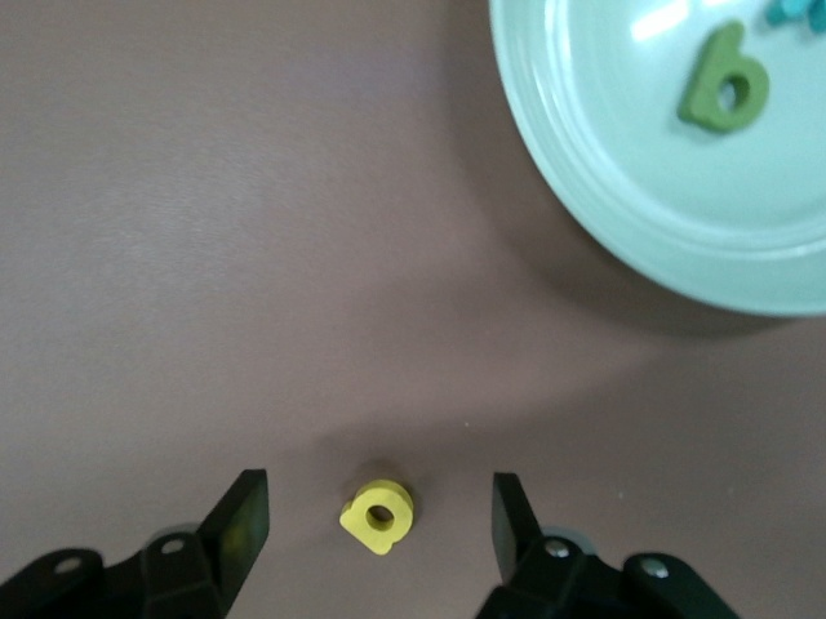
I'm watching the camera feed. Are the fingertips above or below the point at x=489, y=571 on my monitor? In the photo, the fingertips are above the point at x=489, y=571.
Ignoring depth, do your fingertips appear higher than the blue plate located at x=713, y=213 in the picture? No.
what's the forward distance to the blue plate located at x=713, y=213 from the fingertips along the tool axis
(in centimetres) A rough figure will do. 2 cm along the approach axis.
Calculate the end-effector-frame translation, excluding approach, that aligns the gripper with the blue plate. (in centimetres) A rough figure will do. Needs 12 cm right and 9 cm up to point at the blue plate.
